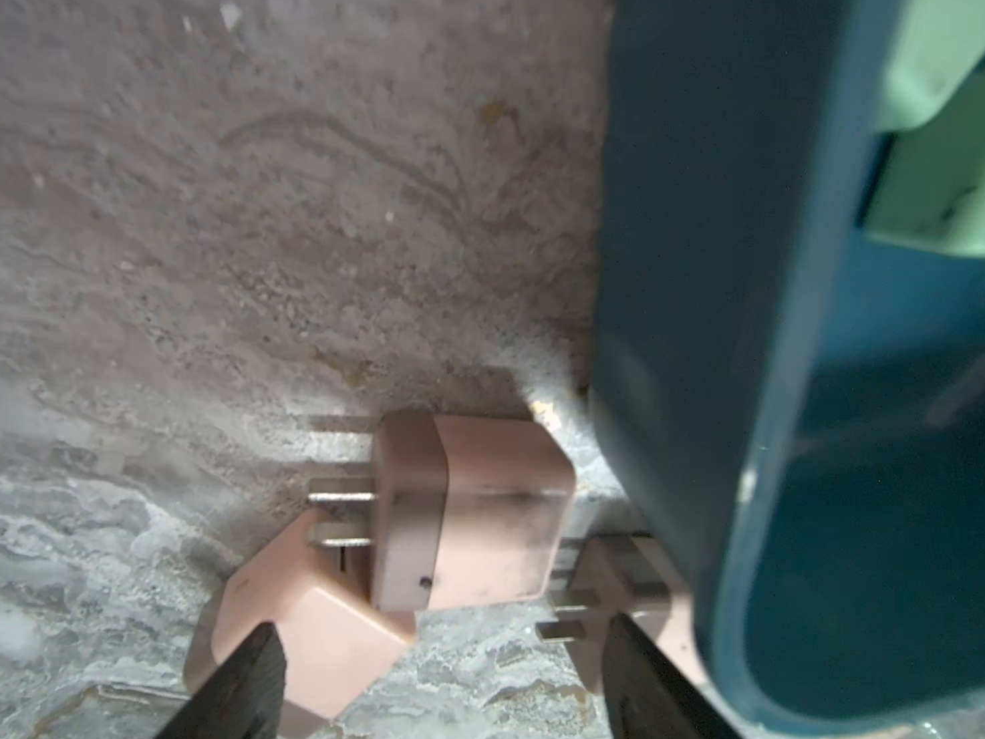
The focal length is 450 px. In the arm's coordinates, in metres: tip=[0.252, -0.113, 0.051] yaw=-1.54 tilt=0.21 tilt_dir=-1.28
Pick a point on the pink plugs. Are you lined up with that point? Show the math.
Pink plugs: pixel (473, 514)
Spot straight below the gripper: (435, 589)
Gap right in the picture: about 0.009 m
Gap up in the picture: about 0.019 m
Picture right, in the arm's axes = (cos(yaw), sin(yaw)) = (cos(-1.54), sin(-1.54)) = (0.031, -1.000)
Picture up, in the arm's axes = (-sin(yaw), cos(yaw)) = (1.000, 0.031)
Move = gap right * picture right + gap up * picture up = 0.009 * (0.031, -1.000) + 0.019 * (1.000, 0.031) = (0.019, -0.008) m
Goal = tip + move = (0.252, -0.113) + (0.019, -0.008) = (0.271, -0.121) m
Length of the move = sqrt(0.019^2 + (-0.008)^2) = 0.021 m
Lined up (within 0.02 m)? 0.021 >= 0.02, so no
